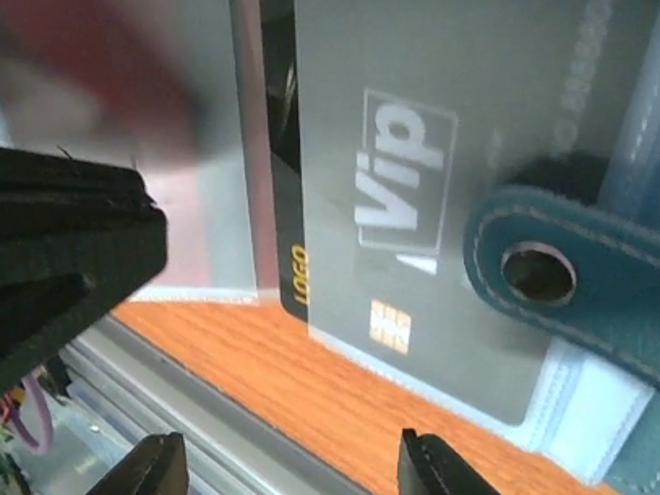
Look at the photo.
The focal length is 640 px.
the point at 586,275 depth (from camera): 8cm
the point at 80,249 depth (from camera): 9cm
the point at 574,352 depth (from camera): 10cm
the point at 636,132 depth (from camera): 8cm
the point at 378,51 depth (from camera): 9cm
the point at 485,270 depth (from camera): 9cm
